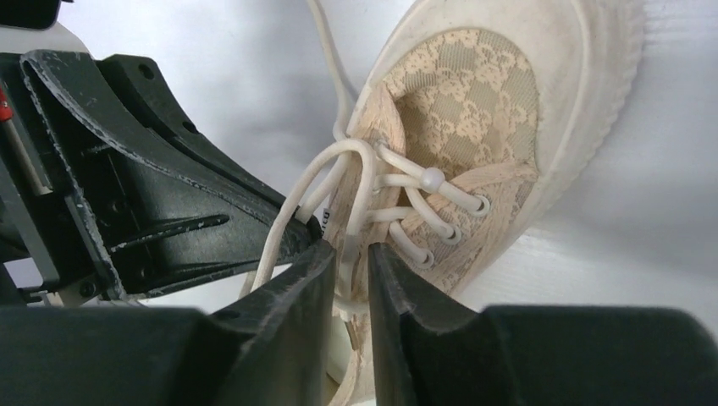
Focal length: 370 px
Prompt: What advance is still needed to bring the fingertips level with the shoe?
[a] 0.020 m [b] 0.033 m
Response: b

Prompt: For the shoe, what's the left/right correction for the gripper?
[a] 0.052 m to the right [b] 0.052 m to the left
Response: a

